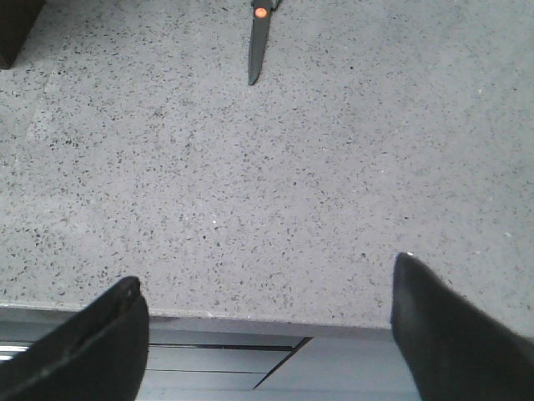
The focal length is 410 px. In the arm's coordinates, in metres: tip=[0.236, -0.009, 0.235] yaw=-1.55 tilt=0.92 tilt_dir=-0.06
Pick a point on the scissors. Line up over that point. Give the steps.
Scissors: at (259, 21)
Going straight down, the gripper lands at: (250, 375)
Offset right in the image ≈ 0.004 m
Offset up in the image ≈ 0.288 m
Image right, in the arm's axes = (cos(yaw), sin(yaw)) = (cos(-1.55), sin(-1.55)) = (0.021, -1.000)
Image up, in the arm's axes = (-sin(yaw), cos(yaw)) = (1.000, 0.021)
Move = offset right · image right + offset up · image up = 0.004 · (0.021, -1.000) + 0.288 · (1.000, 0.021) = (0.288, 0.002) m
Goal = tip + move = (0.236, -0.009) + (0.288, 0.002) = (0.524, -0.007) m
Distance to move = √(0.288² + 0.002²) = 0.288 m
Lined up to begin with (within 0.02 m)? 0.288 ≥ 0.02, so no
